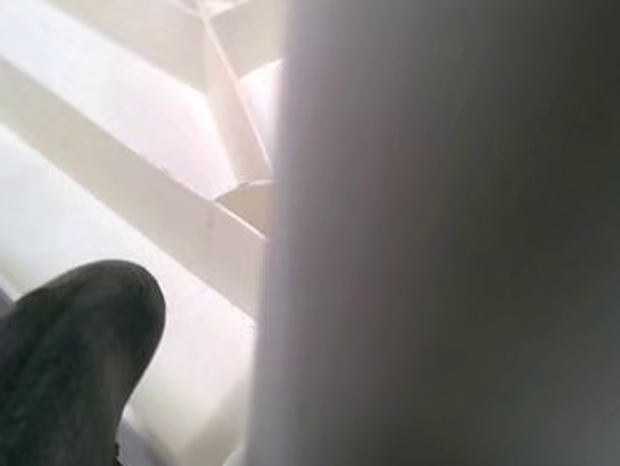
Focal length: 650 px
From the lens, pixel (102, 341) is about 2.8 inches away.
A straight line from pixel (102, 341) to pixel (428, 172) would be 1.7 inches long.
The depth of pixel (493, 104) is 1.6 inches.
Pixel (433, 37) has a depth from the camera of 1.8 inches.
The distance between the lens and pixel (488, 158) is 1.7 inches.
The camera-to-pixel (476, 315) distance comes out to 2.1 inches.
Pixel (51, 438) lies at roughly 2.4 inches from the camera.
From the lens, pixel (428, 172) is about 1.8 inches away.
